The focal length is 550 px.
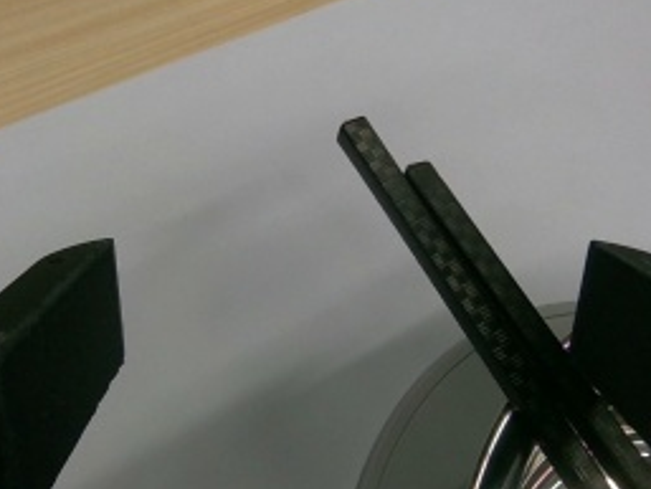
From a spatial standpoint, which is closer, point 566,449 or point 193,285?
point 566,449

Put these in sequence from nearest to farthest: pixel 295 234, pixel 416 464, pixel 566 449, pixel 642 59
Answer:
pixel 566 449, pixel 416 464, pixel 295 234, pixel 642 59

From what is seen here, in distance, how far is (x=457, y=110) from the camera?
7.54 inches

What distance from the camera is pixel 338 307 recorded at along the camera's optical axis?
0.16m

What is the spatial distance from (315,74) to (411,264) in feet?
0.24

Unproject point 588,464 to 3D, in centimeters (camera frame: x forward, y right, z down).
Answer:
(8.3, 3.8, 3.2)

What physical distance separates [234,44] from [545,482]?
0.16 meters

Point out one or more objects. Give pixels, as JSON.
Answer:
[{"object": "chopsticks", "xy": [454, 257]}]

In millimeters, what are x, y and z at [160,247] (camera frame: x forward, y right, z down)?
(157, -48, 1)

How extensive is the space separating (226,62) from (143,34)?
0.05 metres

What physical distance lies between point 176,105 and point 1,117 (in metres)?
0.07

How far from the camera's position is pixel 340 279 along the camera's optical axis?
162 millimetres

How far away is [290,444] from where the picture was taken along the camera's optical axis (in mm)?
143

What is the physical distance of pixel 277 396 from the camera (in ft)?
0.48

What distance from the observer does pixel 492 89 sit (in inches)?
7.78

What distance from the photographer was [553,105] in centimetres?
19.9

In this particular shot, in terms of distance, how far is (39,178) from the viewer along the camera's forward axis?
0.16 metres
